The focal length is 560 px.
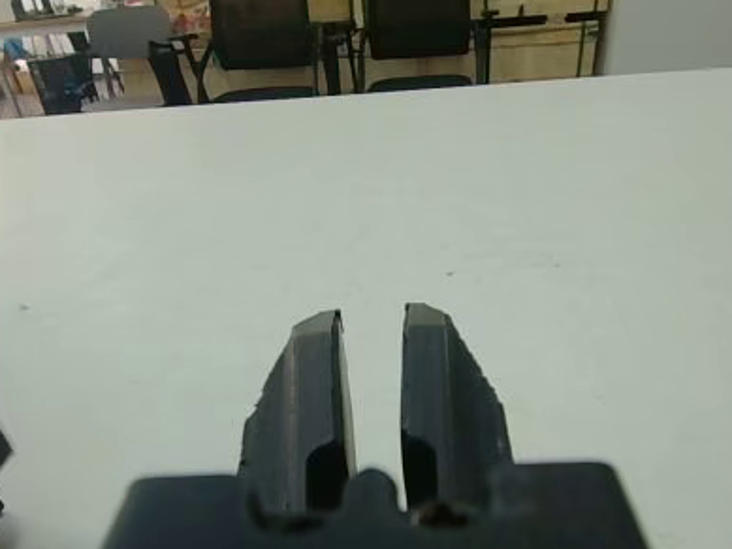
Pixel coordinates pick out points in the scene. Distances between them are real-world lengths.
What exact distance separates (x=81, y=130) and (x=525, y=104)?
40.9 cm

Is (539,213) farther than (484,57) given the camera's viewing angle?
No

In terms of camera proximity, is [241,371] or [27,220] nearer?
[241,371]

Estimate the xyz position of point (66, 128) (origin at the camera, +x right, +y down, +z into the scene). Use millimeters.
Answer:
(-288, -139, 571)

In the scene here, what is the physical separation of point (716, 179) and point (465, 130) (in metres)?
0.184

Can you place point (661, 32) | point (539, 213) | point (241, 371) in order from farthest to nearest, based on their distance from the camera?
point (661, 32), point (539, 213), point (241, 371)

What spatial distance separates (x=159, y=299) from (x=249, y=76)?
251.9cm

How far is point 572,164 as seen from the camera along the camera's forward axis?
35.3 cm

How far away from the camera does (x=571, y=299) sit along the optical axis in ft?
0.684

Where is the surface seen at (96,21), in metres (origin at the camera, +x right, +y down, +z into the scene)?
(-1.054, -0.983, 2.365)

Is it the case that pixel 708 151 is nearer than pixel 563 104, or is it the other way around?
pixel 708 151

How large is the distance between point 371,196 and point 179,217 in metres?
0.110

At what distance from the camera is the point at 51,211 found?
35.7 centimetres

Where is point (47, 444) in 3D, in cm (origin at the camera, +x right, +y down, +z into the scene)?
(-9.2, 4.9, 15.9)

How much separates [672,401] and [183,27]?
2.768 metres

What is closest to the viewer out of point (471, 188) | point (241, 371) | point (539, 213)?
point (241, 371)

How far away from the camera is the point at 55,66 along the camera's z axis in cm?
369.3

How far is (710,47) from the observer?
230.0cm

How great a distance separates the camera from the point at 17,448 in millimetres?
158

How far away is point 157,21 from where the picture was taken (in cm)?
233.4

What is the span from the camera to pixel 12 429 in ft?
0.546

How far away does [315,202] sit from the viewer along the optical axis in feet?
1.090

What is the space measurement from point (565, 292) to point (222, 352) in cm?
13.1
